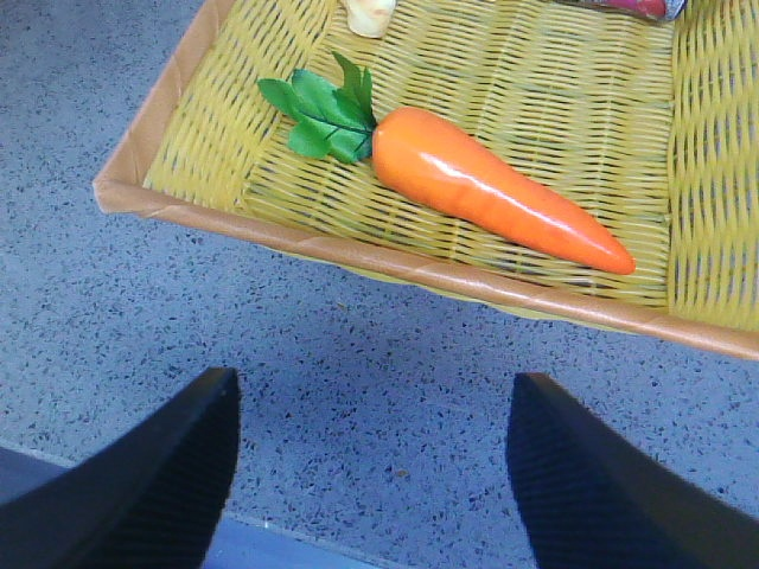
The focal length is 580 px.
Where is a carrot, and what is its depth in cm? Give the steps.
Location: (425, 159)
Edges: (277, 79), (616, 273)
Size in the image = sqrt((616 - 277)^2 + (273 - 79)^2) = 391 px
Actual size ≈ 18.9 cm
Depth = focal length * actual size / size in the image = 580 * 18.9 / 391 = 28.0 cm
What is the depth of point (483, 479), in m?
0.255
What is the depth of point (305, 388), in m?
0.271
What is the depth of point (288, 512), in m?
0.247
